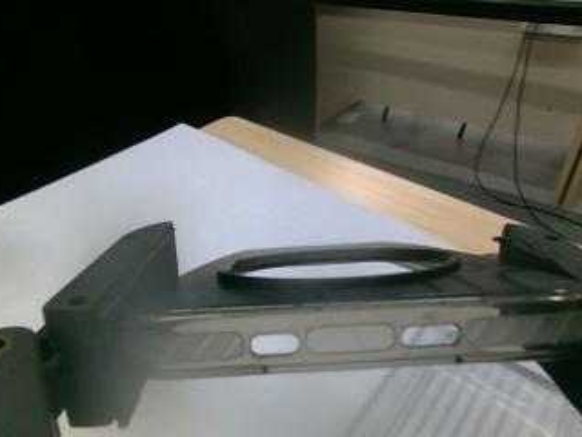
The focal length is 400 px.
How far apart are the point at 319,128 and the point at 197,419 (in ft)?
6.521

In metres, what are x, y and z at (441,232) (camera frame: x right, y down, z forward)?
(0.170, 0.015, 0.444)

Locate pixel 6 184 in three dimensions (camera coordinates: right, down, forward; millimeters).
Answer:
(-640, -76, 898)

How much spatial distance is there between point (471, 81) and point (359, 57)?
1.548ft

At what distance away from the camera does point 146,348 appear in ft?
0.238

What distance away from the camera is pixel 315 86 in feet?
4.723

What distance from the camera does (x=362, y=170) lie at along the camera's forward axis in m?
0.559

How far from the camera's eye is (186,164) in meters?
0.580

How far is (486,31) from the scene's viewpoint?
4.110 feet

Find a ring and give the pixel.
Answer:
(342,264)

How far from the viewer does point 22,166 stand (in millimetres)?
918

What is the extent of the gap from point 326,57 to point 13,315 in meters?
1.623

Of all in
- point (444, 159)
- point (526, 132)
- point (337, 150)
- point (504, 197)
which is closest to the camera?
point (526, 132)

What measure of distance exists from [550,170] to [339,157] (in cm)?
141.1

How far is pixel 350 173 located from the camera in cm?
55.5

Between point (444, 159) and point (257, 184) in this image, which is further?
point (444, 159)

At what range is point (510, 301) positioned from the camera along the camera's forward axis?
2.84 inches

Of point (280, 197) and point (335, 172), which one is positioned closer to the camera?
point (280, 197)
